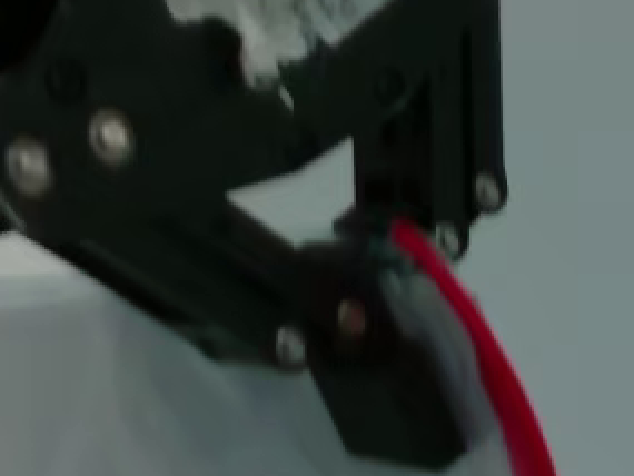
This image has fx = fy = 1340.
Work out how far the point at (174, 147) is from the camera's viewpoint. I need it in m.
0.148m

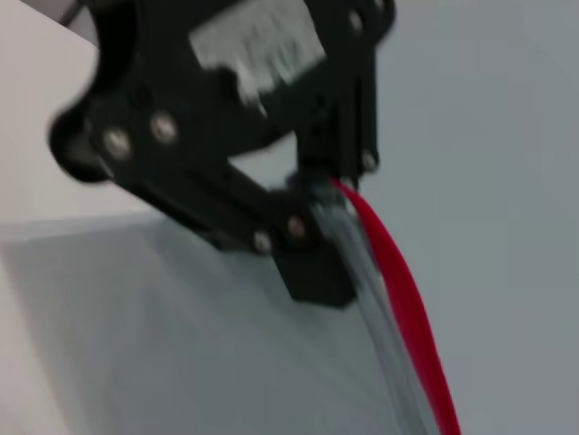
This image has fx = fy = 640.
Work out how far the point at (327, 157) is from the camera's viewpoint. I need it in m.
0.164m

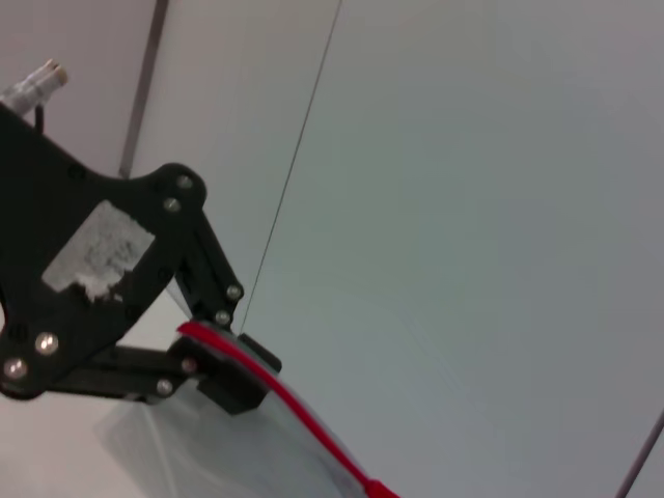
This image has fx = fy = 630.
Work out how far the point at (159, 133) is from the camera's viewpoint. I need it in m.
0.880m

